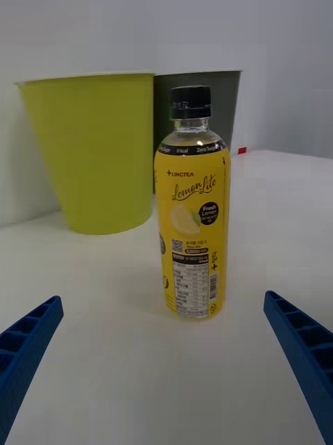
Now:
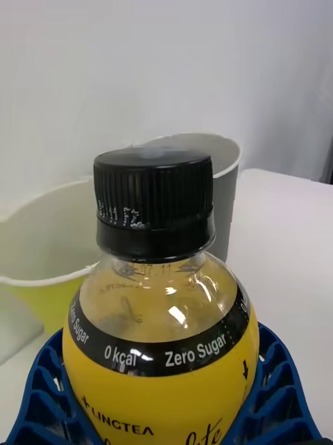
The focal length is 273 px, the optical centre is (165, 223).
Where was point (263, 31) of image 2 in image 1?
[281, 25]
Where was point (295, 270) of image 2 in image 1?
[286, 198]
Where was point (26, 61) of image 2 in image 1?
out of view
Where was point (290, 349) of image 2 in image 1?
[269, 234]
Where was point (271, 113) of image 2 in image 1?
[285, 105]
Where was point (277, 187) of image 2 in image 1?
[283, 158]
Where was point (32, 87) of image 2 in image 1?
out of view
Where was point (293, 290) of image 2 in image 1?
[281, 207]
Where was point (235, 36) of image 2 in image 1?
[254, 19]
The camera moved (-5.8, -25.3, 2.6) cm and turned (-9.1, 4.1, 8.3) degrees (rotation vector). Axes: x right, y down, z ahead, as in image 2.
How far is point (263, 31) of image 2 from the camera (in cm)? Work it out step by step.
In image 1: (281, 25)
Lens distortion: small
Corrected for the turn = (281, 25) rotated by (9.1, -4.1, -8.3) degrees = (237, -60)
Shift in y = -60 - 31 = -91 px
Pixels from centre = -60 - 223 = -283 px
Depth = (focal length * move down - pixels from centre * move ahead) / shift = (273 * (-25.3) - (-283) * 2.6) / (-91) = (-6906.9 - (-735.8)) / (-91) = -6171.1 / (-91) = 67.8 cm
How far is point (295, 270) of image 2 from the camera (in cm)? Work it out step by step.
In image 1: (286, 198)
Lens distortion: small
Corrected for the turn = (286, 198) rotated by (9.1, -4.1, -8.3) degrees = (259, 139)
Shift in y = 139 - 270 = -131 px
Pixels from centre = 139 - 223 = -84 px
Depth = (focal length * move down - pixels from centre * move ahead) / shift = (273 * (-25.3) - (-84) * 2.6) / (-131) = (-6906.9 - (-218.4)) / (-131) = -6688.5 / (-131) = 51.1 cm
